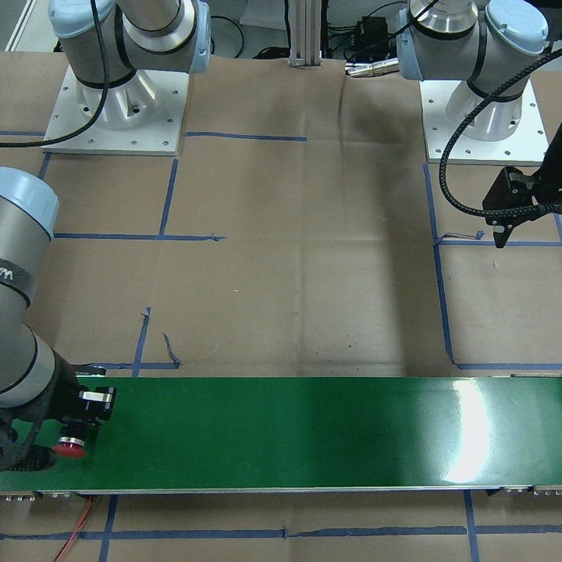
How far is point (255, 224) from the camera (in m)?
0.984
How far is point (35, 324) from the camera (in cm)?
86.8
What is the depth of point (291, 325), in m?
0.890
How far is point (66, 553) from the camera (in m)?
0.711
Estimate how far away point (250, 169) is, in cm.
104.2
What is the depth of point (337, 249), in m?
0.966
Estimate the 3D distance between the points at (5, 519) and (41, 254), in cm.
43.6
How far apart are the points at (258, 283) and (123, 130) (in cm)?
43.2
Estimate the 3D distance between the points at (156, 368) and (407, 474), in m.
0.411
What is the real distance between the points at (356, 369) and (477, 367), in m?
0.193
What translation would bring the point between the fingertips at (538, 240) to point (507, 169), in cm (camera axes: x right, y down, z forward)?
-6.0, -6.0, -8.5
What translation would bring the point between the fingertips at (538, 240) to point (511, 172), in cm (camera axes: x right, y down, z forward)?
-5.8, -5.6, -9.0
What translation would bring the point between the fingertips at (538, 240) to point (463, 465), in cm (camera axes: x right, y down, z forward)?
-5.7, 28.9, 12.1
